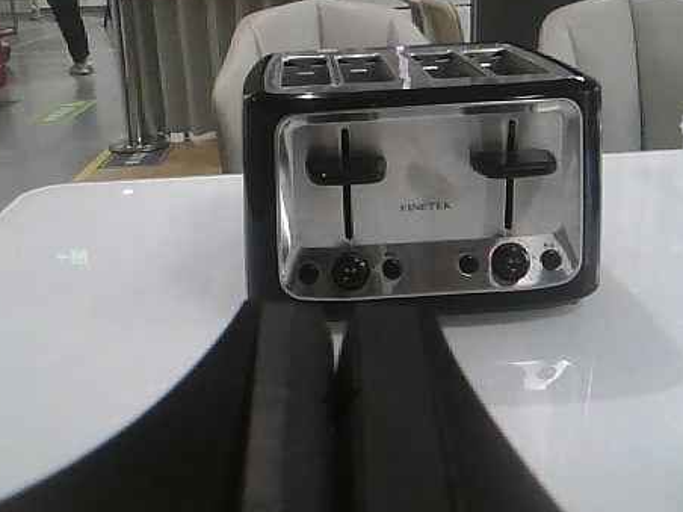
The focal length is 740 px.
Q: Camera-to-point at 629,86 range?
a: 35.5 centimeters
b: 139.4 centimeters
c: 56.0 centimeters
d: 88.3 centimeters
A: b
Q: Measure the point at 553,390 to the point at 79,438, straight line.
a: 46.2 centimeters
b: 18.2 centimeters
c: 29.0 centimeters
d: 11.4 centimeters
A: c
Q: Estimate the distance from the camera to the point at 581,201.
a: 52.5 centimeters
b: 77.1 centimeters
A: a
